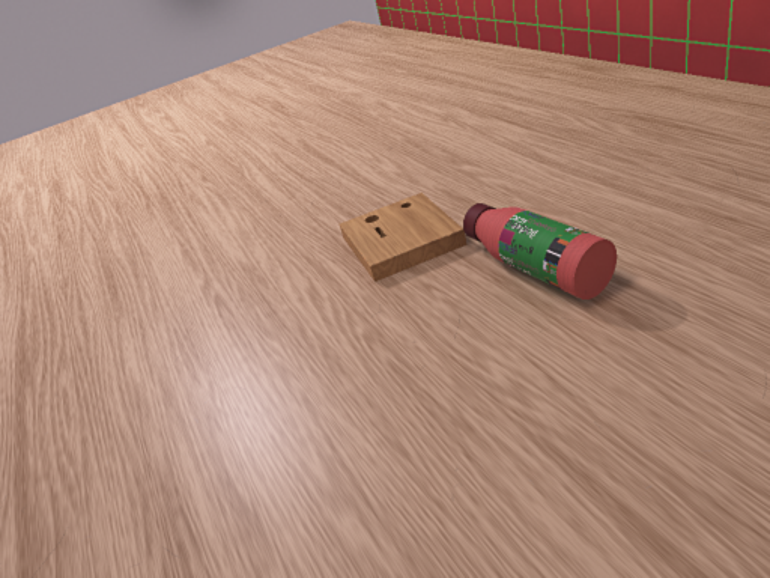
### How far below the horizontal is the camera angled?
33°.

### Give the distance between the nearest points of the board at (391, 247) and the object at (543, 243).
0.7 cm.

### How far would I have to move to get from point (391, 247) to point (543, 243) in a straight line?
13.8 cm.

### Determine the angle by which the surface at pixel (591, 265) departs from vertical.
0°.

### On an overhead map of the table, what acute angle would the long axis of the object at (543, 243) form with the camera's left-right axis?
55°.

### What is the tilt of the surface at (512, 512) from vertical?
90°.

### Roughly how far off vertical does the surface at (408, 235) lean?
90°.

